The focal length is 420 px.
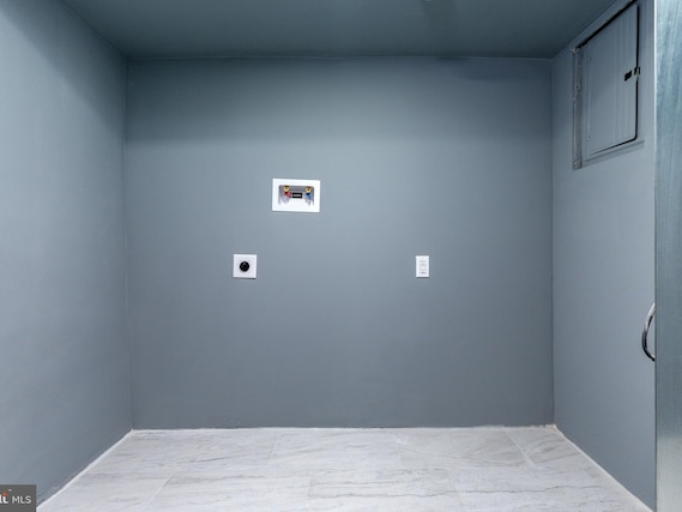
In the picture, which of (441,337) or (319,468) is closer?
(319,468)

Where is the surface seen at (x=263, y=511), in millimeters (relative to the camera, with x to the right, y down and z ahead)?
(-327, 1069, 1736)

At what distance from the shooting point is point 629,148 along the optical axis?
6.13ft

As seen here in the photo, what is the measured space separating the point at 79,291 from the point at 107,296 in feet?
0.79

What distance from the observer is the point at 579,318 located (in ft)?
7.47

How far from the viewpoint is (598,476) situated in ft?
6.61

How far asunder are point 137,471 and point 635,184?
106 inches

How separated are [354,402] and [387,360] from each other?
1.07 ft

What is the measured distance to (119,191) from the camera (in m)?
2.43

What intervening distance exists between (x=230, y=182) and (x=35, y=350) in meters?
1.29

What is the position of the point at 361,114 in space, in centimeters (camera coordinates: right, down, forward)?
(12, -85, 251)

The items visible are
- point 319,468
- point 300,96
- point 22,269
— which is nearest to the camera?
point 22,269

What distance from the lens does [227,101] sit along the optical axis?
2.50 m

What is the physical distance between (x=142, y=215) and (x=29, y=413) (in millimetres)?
1190

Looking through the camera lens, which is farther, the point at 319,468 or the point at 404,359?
the point at 404,359

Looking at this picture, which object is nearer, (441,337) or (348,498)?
(348,498)

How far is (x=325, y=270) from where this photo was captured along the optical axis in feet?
8.24

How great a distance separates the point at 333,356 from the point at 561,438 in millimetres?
1385

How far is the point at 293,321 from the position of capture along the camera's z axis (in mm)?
2513

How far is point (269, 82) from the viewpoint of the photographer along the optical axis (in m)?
2.50

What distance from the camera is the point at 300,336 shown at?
2.52m

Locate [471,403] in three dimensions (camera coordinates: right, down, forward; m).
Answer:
(0.79, 0.89, 2.53)

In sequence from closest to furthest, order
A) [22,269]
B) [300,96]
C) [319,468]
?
[22,269]
[319,468]
[300,96]
